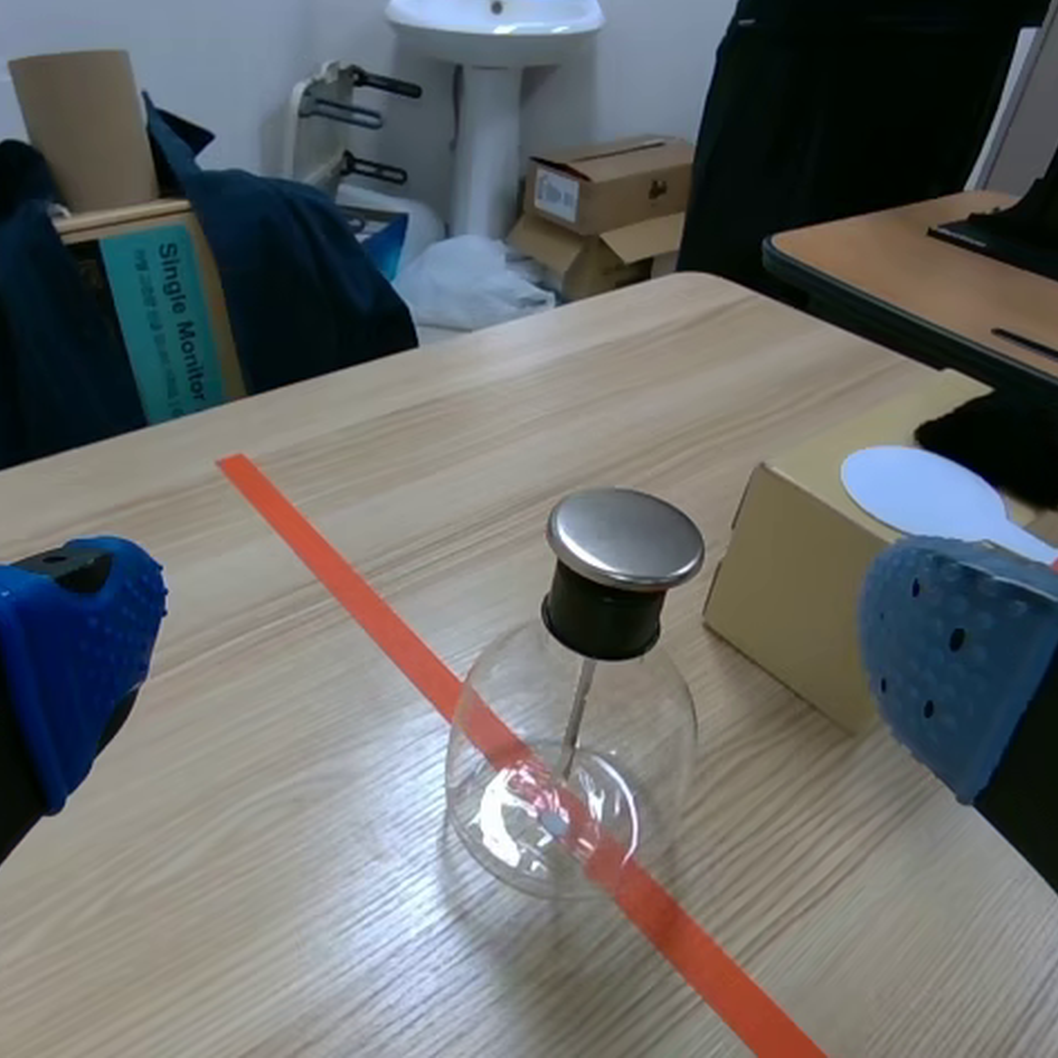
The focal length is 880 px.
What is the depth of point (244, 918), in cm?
32.9
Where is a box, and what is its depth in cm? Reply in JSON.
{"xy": [146, 258], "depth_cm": 61.0}
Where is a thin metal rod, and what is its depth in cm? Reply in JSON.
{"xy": [587, 665], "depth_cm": 29.1}
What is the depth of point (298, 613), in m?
0.456
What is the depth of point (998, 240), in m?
0.931
